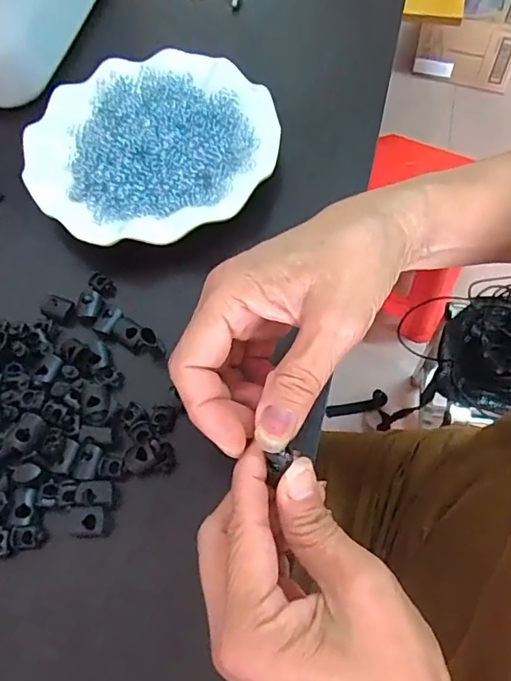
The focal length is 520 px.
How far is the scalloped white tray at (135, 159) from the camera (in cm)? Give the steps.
Opposite edges: (22, 146), (280, 146)
Real span ~ 19.7 cm
Apparent span = 280 - 22 = 258 px
Depth = focal length * real span / apparent span = 520 * 19.7 / 258 = 39.7 cm
